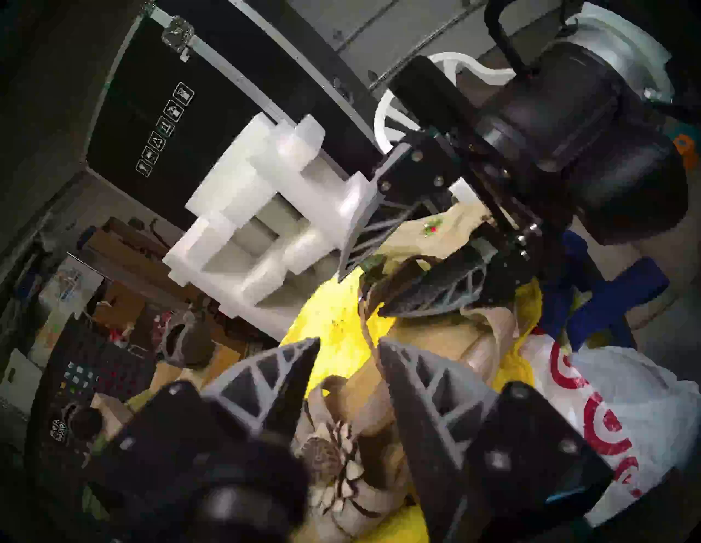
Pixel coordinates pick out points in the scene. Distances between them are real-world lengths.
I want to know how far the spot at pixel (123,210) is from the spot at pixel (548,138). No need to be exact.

~3.4 meters

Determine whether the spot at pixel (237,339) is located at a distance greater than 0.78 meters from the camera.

yes

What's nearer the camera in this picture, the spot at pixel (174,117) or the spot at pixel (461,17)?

the spot at pixel (174,117)

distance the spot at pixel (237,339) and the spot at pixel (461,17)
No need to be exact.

~3.3 meters

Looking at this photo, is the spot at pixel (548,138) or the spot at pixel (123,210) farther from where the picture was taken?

the spot at pixel (123,210)

